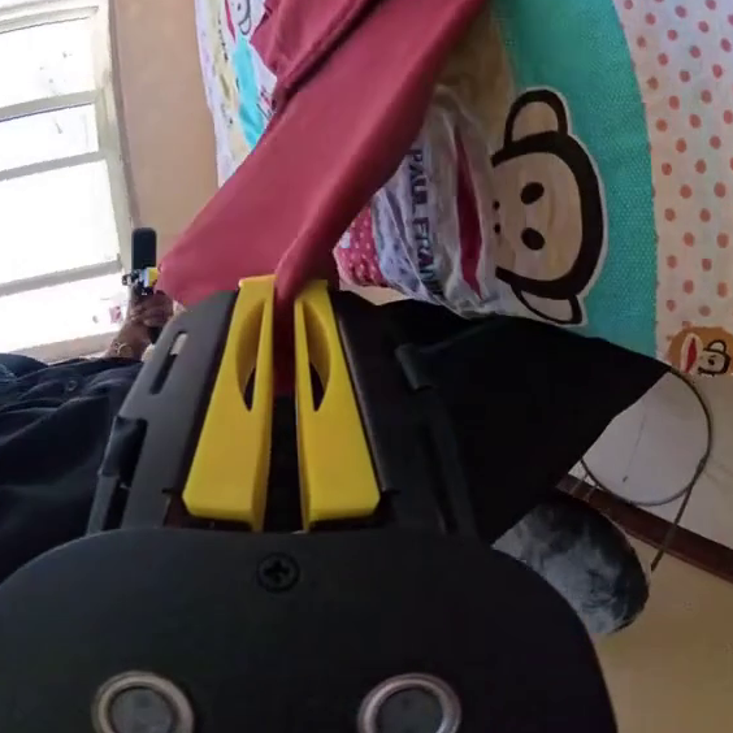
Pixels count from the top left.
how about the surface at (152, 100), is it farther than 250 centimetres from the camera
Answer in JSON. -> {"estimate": false}
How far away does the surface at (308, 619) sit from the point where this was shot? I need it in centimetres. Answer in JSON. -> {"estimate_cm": 4.7}
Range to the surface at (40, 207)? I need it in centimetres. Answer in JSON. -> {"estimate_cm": 117.4}
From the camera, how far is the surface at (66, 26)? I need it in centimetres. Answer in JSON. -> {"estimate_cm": 87.6}
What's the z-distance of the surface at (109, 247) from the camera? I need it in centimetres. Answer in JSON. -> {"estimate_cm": 148.0}
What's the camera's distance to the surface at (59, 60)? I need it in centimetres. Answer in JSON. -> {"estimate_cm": 94.6}
